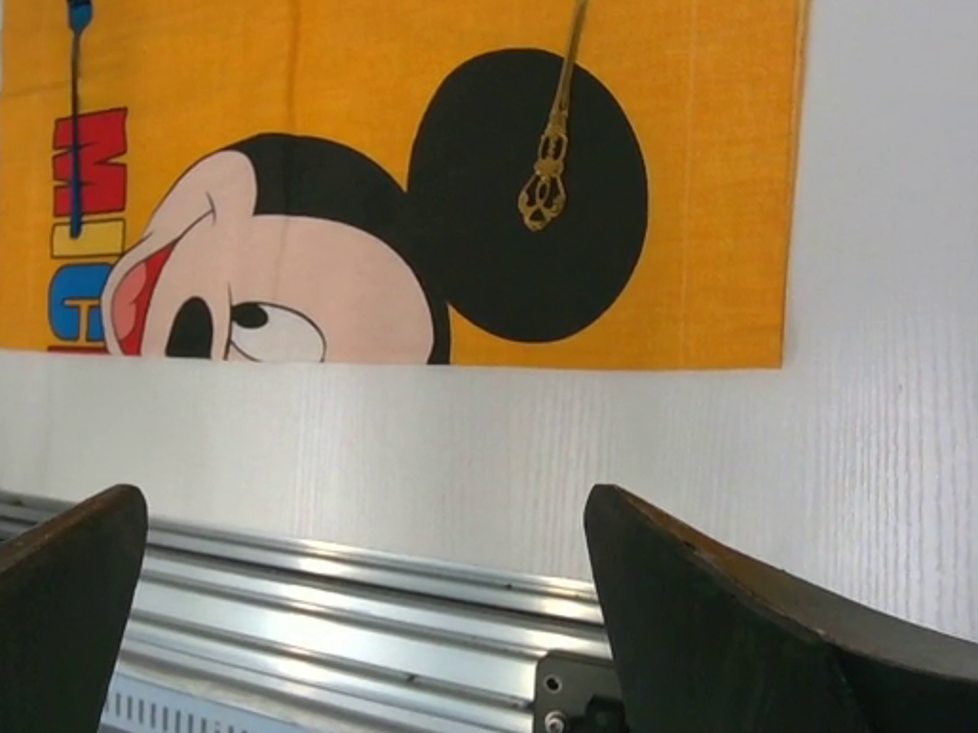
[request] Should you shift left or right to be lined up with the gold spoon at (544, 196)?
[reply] right
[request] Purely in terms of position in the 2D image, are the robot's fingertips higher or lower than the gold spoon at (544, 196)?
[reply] lower
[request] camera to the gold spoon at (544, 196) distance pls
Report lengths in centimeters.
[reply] 40.3
